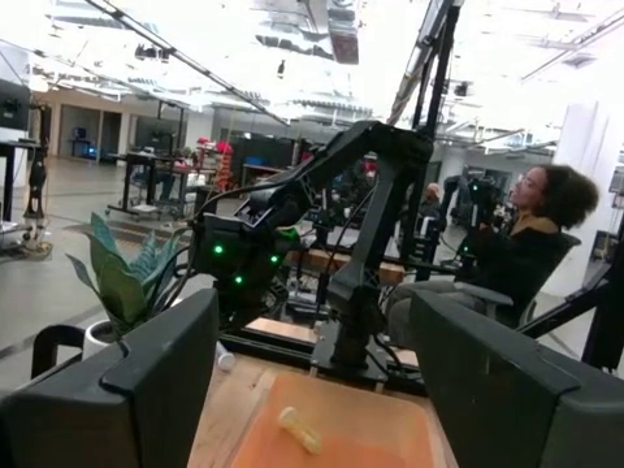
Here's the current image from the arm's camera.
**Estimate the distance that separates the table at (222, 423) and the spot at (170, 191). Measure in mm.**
5207 millimetres

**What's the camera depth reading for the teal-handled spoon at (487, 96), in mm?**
This photo doesn't show any teal-handled spoon.

